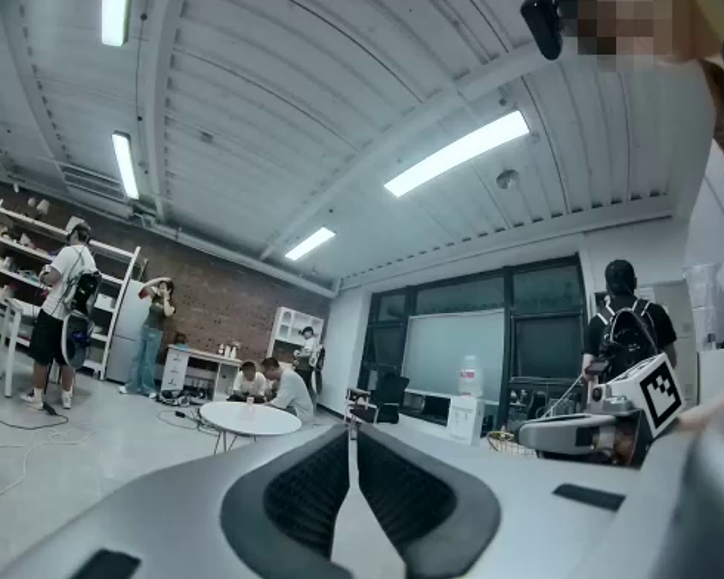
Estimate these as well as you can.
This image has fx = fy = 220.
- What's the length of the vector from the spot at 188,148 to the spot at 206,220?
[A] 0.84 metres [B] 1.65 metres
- [B]
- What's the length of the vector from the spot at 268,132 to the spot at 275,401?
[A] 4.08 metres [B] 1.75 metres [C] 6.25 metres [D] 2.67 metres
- [D]
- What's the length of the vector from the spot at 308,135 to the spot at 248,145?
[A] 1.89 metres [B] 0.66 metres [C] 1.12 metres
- [B]
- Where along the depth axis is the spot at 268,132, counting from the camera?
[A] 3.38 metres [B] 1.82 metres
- [B]
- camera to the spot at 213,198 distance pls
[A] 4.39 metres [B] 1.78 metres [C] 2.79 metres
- [C]
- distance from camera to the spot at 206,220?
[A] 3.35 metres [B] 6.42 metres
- [A]
